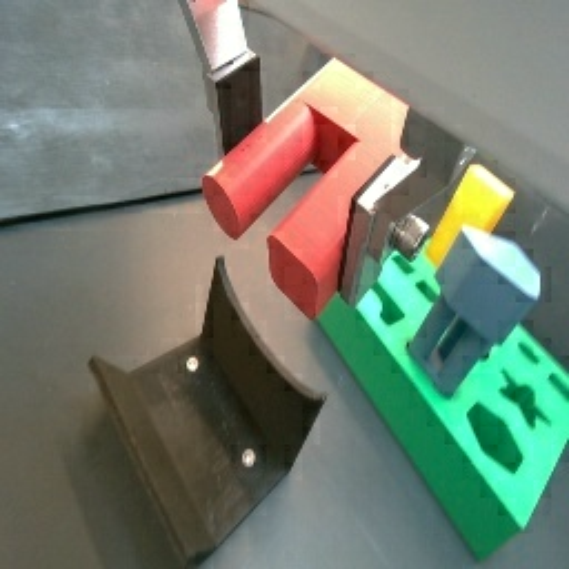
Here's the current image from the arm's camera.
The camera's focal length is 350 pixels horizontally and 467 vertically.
In this image, the depth of the spot at pixel (465,425) is roughly 30 centimetres.
The direct distance between the spot at pixel (485,407) and the spot at pixel (494,247) works out to 12 centimetres.
The depth of the spot at pixel (485,407) exceeds that of the spot at pixel (336,34) by 24 centimetres.
The spot at pixel (485,510) and the spot at pixel (47,436) are 33 centimetres apart.
The spot at pixel (485,510) sits 27 centimetres from the camera.
Depth comparison of the spot at pixel (494,247) and the spot at pixel (47,436): the farther is the spot at pixel (494,247).
The camera sees the spot at pixel (227,58) at a depth of 14 centimetres.
